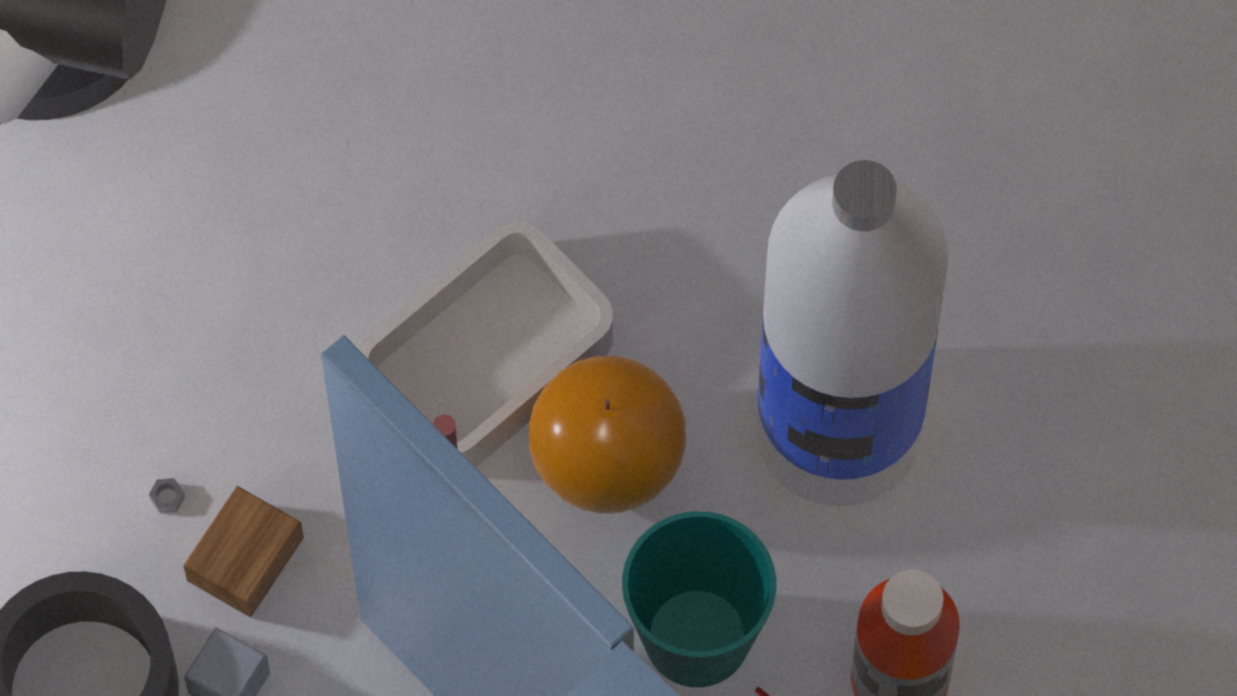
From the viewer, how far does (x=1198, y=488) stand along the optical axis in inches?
103.23

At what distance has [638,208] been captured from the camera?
2.683 metres

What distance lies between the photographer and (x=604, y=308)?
262.6 centimetres

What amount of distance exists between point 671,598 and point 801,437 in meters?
0.119

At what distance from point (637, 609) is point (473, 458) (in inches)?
5.25

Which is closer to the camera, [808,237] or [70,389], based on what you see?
[808,237]

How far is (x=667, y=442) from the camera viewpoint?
2.567 metres

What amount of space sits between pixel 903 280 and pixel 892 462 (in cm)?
21.4

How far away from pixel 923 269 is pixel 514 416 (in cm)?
30.3

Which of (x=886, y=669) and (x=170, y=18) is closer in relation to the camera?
(x=886, y=669)

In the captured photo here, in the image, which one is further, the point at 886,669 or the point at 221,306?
the point at 221,306

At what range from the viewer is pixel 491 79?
106.80 inches

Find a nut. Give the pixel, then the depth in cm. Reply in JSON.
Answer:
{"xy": [163, 486], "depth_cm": 261.8}

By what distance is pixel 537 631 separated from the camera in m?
2.289

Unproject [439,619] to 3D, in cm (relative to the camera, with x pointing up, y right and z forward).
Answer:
(-13.3, -8.8, 243.9)

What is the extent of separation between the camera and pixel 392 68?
8.908ft

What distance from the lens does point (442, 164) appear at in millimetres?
2693

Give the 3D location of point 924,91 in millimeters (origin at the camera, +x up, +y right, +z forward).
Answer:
(140, 167, 2709)
